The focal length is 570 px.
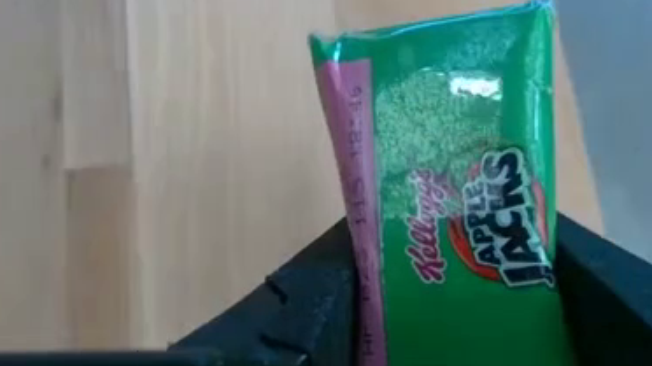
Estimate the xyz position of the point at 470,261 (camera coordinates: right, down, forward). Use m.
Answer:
(0.021, 0.011, 0.080)

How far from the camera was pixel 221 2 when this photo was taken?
9.85 inches

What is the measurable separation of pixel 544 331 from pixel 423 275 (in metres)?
0.019

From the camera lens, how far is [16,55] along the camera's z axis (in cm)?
39.1

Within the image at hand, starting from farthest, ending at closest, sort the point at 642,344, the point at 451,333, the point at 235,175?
the point at 235,175 > the point at 451,333 > the point at 642,344

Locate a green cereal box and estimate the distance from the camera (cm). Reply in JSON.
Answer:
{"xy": [453, 258], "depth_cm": 8.1}

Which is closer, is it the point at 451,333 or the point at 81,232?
the point at 451,333

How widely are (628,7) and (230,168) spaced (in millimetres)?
1468

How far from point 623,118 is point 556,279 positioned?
1.420 meters

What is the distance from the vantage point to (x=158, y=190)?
23.5 cm

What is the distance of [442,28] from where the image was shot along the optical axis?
0.284 feet

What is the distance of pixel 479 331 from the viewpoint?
80mm

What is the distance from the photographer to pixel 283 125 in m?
0.242

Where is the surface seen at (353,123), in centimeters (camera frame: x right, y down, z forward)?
(0.4, -0.9, 8.7)

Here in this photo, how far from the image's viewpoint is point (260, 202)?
0.236 metres

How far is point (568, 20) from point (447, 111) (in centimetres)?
145.4

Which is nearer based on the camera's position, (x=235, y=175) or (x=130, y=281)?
(x=235, y=175)

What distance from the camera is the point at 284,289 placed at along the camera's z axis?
75mm
